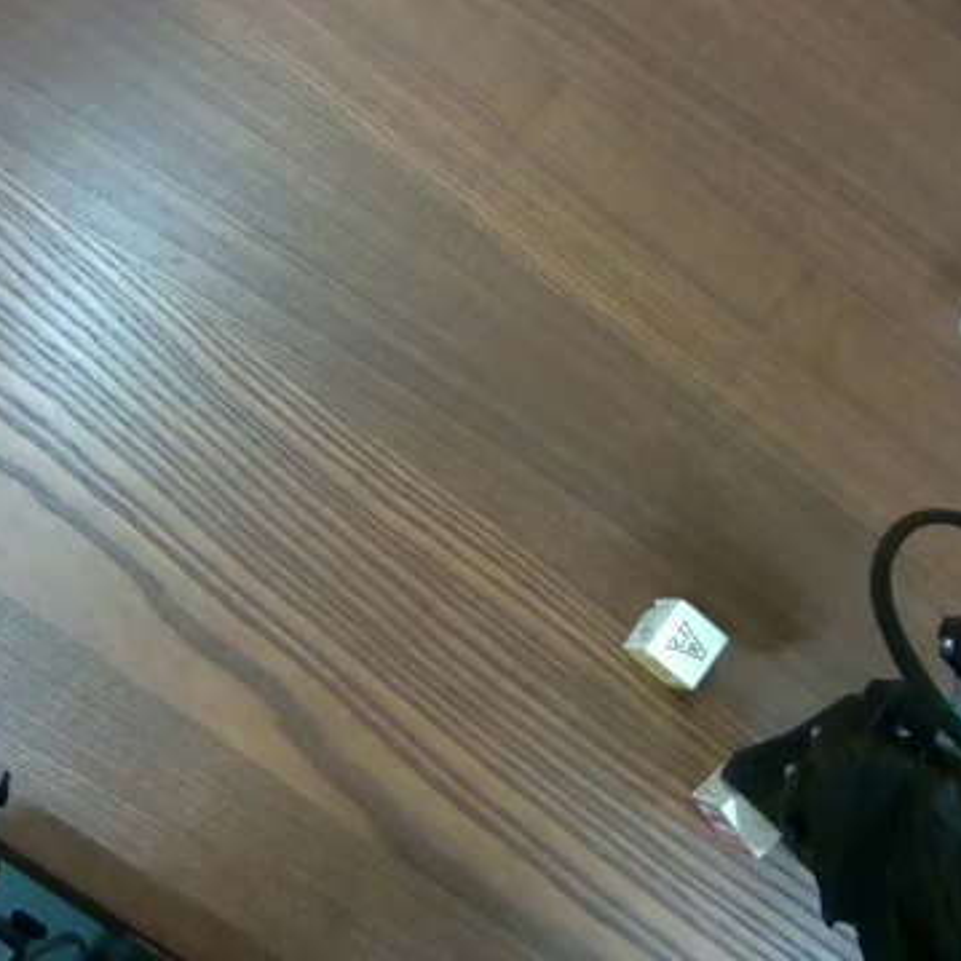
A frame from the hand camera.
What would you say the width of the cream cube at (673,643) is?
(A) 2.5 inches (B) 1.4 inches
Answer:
B
